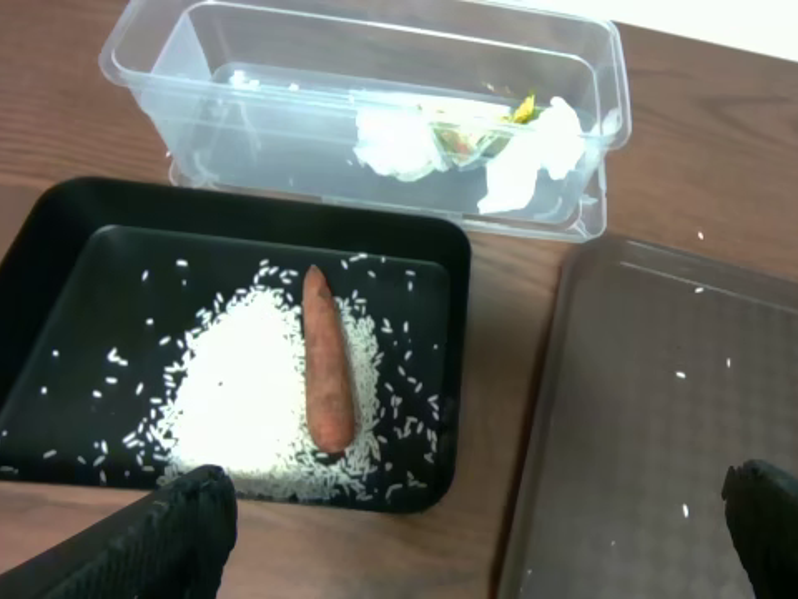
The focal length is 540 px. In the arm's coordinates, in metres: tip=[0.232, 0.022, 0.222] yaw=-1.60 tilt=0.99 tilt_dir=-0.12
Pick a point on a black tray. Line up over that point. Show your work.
Black tray: at (68, 301)
Going straight down, the gripper lands at: (415, 572)
Error right in the picture ≈ -0.229 m
Error up in the picture ≈ 0.147 m
Picture right, in the arm's axes = (cos(yaw), sin(yaw)) = (cos(-1.60), sin(-1.60)) = (-0.029, -1.000)
Picture up, in the arm's axes = (-sin(yaw), cos(yaw)) = (1.000, -0.029)
Move = error right × picture right + error up × picture up = -0.229 × (-0.029, -1.000) + 0.147 × (1.000, -0.029) = (0.154, 0.225) m
Target = tip + move = (0.232, 0.022) + (0.154, 0.225) = (0.386, 0.247) m
Length of the move = √(0.154² + 0.225²) = 0.273 m
Lined up already (within 0.02 m)? 0.273 ≥ 0.02, so no
